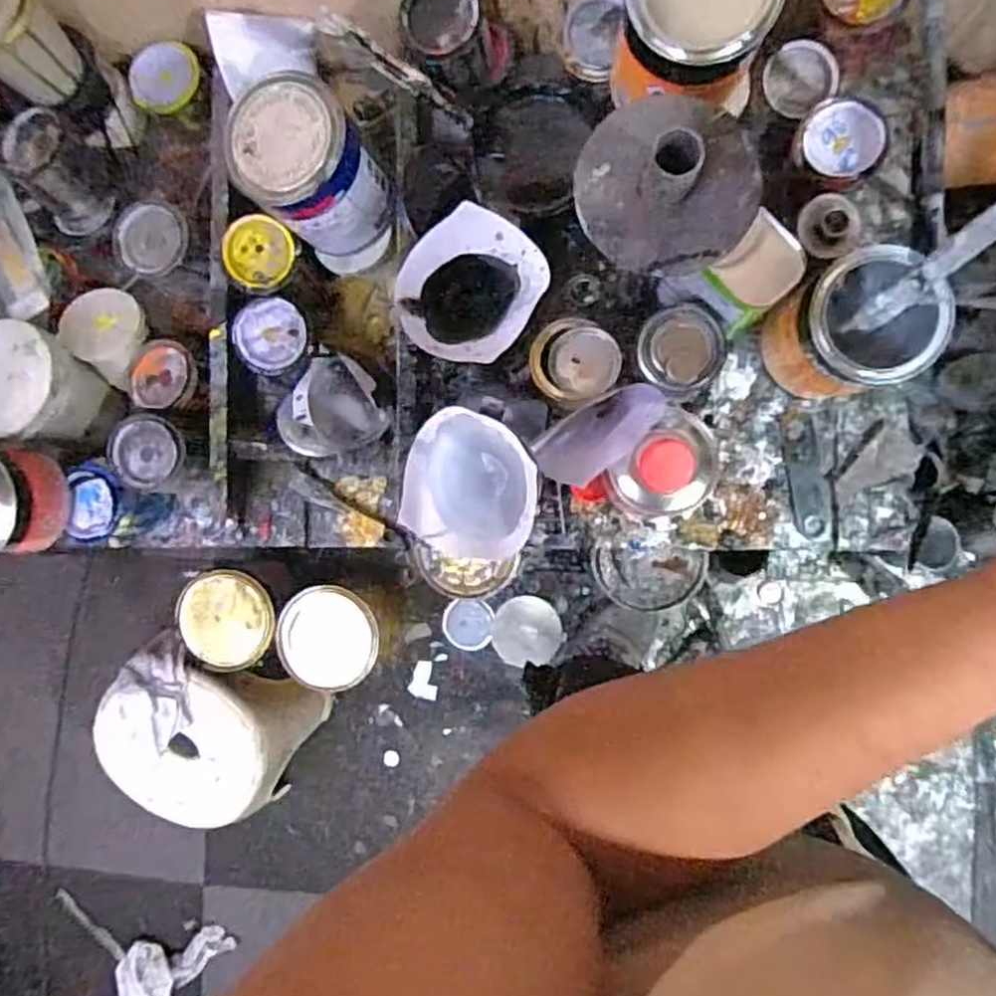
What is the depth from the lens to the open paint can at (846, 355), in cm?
65.2
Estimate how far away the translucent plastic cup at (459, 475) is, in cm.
62.5
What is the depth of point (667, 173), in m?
0.42
